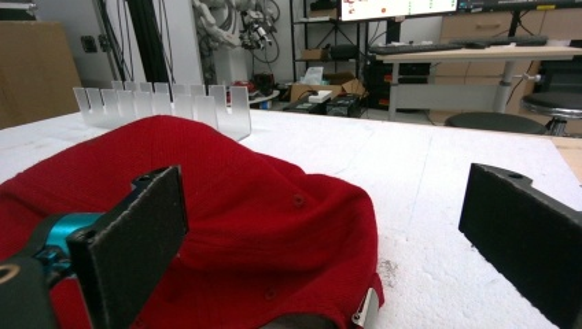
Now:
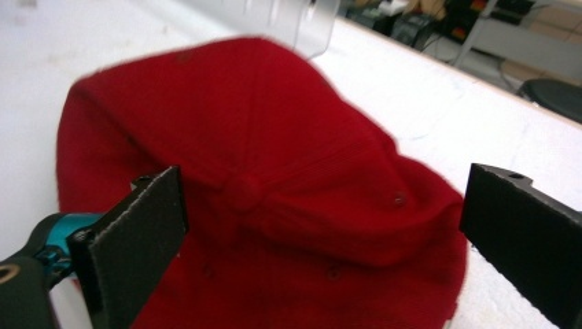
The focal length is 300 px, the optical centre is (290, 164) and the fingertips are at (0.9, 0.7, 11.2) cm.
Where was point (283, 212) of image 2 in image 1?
[197, 235]
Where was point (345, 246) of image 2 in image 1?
[261, 250]
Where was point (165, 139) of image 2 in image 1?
[83, 207]
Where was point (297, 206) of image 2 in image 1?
[208, 226]
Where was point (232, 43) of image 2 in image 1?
[135, 123]
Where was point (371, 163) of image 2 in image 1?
[263, 177]
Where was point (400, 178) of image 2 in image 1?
[293, 184]
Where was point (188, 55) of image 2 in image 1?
[97, 139]
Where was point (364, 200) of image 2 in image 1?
[268, 207]
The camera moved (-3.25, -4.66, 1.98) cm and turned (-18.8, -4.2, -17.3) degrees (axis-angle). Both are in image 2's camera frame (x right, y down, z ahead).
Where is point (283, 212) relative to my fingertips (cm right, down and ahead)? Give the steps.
Same point in image 1: (197, 235)
Lens distortion: small
Without the rotation = (197, 235) rotated by (18.8, 4.2, 17.3) degrees = (219, 110)
Parallax in y = 110 - 212 = -102 px
Pixels from centre = 110 - 164 = -54 px
Depth = (focal length × move down - pixels from centre × move ahead) / parallax = (300 × (-4.66) - (-54) × 1.98) / (-102) = (-1398 - (-106.92)) / (-102) = -1291.08 / (-102) = 12.7 cm
Right of the camera = (x - centre x) × depth / focal length = (283 - 290) × 12.7 / 300 = -0.3 cm
Down from the camera = (y - centre y) × depth / focal length = (212 - 164) × 12.7 / 300 = 2.0 cm
From the fingertips = (right, down, depth) - fingertips = (-0.3, 2.0, 12.7) - (0.9, 0.7, 11.2) = (-1.2, 1.3, 1.5) cm
Between the fingers? maybe
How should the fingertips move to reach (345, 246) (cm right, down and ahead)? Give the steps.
Same point in image 1: (261, 250)
Lens distortion: small
Without the rotation = (261, 250) rotated by (18.8, 4.2, 17.3) degrees = (275, 142)
Parallax in y = 142 - 246 = -104 px
Pixels from centre = 142 - 164 = -22 px
Depth = (focal length × move down - pixels from centre × move ahead) / parallax = (300 × (-4.66) - (-22) × 1.98) / (-104) = (-1398 - (-43.56)) / (-104) = -1354.44 / (-104) = 13.0 cm
Right of the camera = (x - centre x) × depth / focal length = (345 - 290) × 13.0 / 300 = 2.4 cm
Down from the camera = (y - centre y) × depth / focal length = (246 - 164) × 13.0 / 300 = 3.6 cm
From the fingertips = (right, down, depth) - fingertips = (2.4, 3.6, 13.0) - (0.9, 0.7, 11.2) = (1.5, 2.9, 1.8) cm
Between the fingers? no
